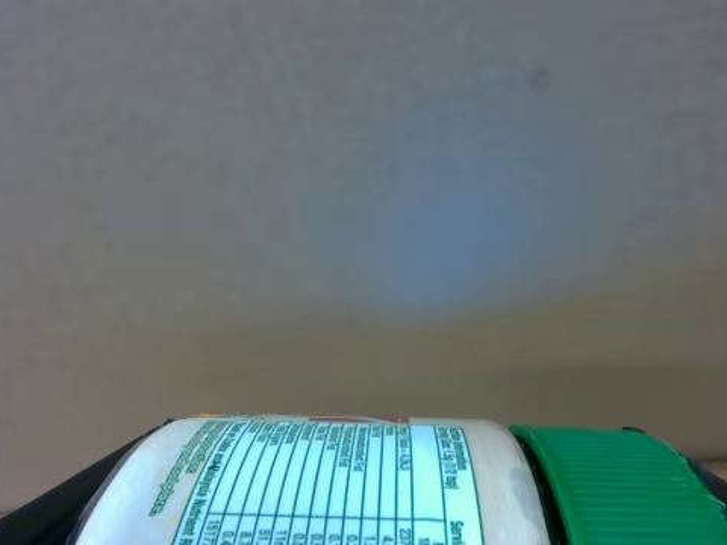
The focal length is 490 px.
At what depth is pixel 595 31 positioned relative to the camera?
128 mm

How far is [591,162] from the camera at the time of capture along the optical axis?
0.150 metres

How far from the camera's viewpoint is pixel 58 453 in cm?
29.4

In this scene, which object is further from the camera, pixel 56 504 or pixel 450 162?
pixel 450 162

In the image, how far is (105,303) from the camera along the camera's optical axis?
0.216 m

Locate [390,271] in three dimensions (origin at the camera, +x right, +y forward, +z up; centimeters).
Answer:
(1.0, 18.6, 0.0)

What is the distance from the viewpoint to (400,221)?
173 millimetres

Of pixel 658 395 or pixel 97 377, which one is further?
pixel 97 377

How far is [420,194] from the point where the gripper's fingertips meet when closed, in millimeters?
94

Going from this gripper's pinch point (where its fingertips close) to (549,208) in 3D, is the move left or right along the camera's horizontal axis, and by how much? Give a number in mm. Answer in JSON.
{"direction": "right", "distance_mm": 56}

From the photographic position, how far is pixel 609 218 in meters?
0.160

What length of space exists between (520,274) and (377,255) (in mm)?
53

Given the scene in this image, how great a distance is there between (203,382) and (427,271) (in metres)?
0.125

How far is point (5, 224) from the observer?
19.8 centimetres

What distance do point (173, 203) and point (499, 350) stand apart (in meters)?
0.139

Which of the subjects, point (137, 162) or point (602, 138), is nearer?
point (602, 138)

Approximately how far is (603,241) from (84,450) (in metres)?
0.293

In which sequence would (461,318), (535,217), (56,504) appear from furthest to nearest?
(461,318) > (535,217) > (56,504)

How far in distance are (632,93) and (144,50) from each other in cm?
14.4

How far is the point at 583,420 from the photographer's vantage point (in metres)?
0.223

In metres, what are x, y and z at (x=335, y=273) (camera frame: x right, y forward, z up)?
(-0.010, 0.190, 0.000)

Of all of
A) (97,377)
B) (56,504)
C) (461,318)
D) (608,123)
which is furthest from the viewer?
(97,377)

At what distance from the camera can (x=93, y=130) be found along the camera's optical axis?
6.62 inches

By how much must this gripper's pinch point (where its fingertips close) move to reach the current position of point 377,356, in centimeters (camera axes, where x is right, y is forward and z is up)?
(0.0, 11.9, -0.2)

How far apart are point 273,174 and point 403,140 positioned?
4.6 centimetres

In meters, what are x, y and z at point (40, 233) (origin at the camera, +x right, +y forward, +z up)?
(-0.124, 0.198, 0.015)

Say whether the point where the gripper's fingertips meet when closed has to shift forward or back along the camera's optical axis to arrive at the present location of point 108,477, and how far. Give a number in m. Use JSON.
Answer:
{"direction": "back", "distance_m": 0.021}
